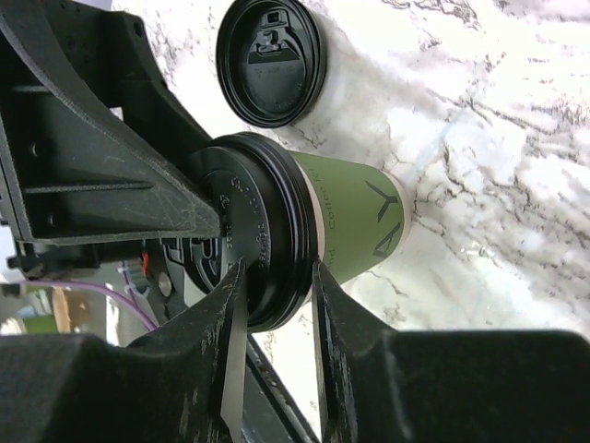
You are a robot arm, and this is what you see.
[INFO] required lateral move for the black lid located at (271,55): Left.
[INFO] viewer distance to the black lid located at (271,55): 10.5 in.
